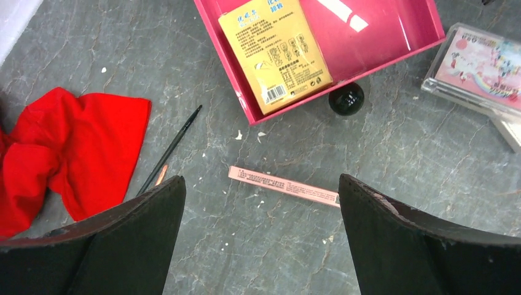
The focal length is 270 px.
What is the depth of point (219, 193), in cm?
29.3
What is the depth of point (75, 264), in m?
0.062
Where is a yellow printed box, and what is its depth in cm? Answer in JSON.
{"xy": [266, 31], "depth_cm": 21.8}
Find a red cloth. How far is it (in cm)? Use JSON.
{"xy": [71, 147], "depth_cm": 32.9}
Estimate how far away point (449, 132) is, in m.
0.251
